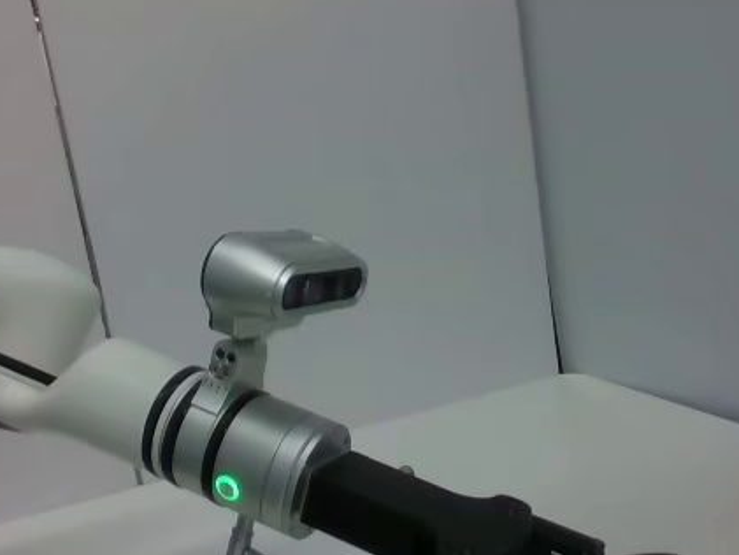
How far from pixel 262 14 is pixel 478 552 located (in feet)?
1.76

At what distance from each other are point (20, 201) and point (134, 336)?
135mm

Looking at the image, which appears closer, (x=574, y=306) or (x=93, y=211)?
(x=93, y=211)

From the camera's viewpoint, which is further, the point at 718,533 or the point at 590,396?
the point at 590,396

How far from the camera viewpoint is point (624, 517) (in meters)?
0.66

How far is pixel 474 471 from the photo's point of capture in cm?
78.3

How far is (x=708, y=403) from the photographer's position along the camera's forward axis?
32.82 inches

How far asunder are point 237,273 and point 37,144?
1.226 feet

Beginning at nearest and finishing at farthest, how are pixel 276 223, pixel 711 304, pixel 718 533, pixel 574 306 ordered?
pixel 718 533
pixel 711 304
pixel 276 223
pixel 574 306

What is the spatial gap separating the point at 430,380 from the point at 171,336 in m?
0.24

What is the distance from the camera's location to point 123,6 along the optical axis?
815 mm

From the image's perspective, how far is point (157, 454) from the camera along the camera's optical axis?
508 mm

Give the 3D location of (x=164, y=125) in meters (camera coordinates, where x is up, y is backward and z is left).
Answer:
(0.118, -0.837, 0.160)

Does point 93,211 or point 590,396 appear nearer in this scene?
point 93,211

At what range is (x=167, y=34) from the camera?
829 mm

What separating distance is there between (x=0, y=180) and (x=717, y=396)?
0.57 m

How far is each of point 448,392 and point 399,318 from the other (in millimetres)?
87

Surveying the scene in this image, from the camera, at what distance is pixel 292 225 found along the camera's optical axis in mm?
888

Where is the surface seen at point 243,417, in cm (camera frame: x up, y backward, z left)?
(-6.6, -50.3, 6.0)

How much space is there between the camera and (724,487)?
68.7 cm

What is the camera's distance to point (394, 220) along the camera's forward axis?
922 millimetres

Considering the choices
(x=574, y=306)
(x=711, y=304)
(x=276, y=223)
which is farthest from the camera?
(x=574, y=306)

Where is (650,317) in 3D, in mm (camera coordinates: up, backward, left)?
(-33, -875, -232)
